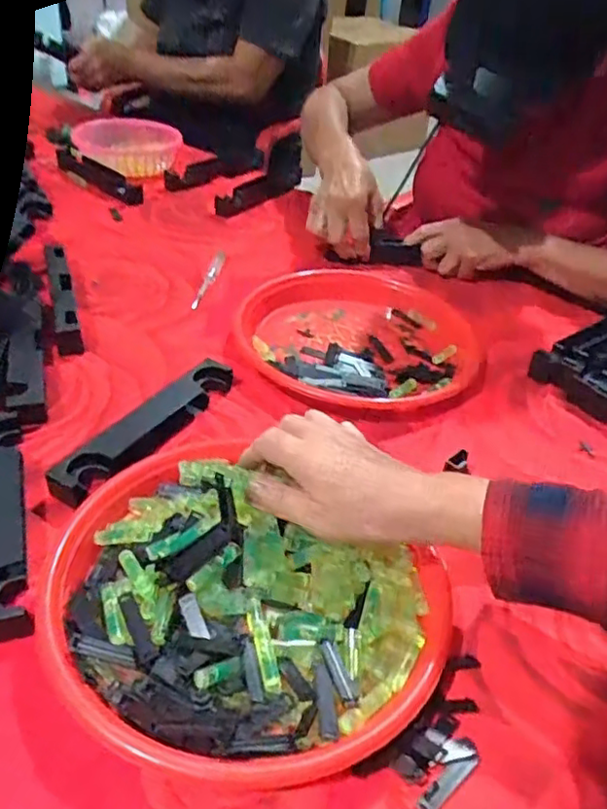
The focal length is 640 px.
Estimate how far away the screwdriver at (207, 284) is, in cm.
75.2
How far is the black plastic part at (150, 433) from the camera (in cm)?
53.8
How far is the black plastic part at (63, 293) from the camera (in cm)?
67.6
